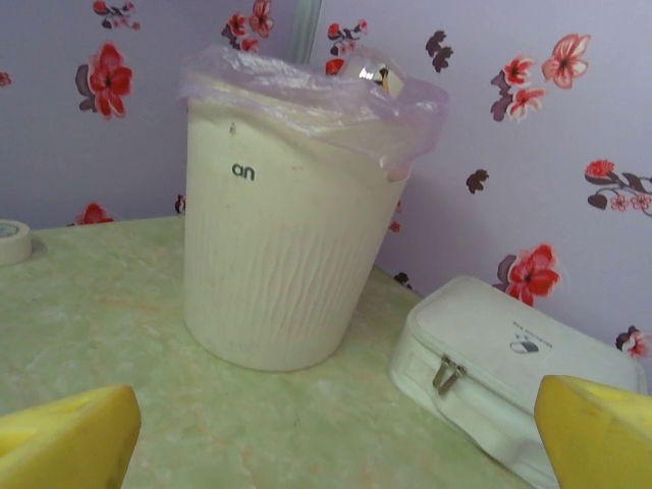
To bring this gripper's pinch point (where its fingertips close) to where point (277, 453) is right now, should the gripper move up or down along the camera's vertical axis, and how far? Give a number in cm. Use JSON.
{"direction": "down", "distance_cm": 16.0}

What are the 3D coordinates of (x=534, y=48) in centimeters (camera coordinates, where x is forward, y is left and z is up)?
(57.5, -30.1, 28.8)

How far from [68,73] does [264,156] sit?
48.7 centimetres

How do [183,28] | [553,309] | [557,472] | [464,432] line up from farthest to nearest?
[183,28] > [553,309] > [464,432] > [557,472]

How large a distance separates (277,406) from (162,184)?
1.838 feet

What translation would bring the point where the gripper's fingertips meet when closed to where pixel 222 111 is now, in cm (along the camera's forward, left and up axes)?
(23.8, 9.1, 14.8)

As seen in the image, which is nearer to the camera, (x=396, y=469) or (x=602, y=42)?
(x=396, y=469)

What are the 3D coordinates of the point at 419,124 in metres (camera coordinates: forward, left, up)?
(0.345, -0.079, 0.105)

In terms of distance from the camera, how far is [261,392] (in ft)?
1.415

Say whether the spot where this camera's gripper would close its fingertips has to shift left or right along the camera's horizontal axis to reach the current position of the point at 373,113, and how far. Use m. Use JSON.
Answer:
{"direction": "right", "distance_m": 0.034}

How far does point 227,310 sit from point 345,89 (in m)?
0.255

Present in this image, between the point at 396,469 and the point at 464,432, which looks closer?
the point at 396,469

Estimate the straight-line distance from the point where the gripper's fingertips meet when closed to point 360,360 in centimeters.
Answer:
44.3

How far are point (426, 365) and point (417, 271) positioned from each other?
1.075 feet

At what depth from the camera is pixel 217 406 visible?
401 millimetres

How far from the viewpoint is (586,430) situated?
7.6cm

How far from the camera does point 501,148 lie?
62.5 centimetres

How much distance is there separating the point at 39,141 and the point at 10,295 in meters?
0.288

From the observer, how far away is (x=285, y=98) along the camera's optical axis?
310 mm

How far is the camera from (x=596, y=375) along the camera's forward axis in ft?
1.485

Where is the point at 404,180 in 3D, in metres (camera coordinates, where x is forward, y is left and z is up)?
(0.425, -0.082, 0.069)

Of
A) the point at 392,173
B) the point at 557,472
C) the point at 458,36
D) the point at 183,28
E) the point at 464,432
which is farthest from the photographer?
the point at 183,28

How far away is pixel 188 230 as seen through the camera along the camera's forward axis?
43.4 cm

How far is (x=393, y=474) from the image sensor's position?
380 mm

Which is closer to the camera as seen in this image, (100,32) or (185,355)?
(185,355)

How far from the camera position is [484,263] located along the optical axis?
26.25 inches

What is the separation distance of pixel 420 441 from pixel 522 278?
1.092ft
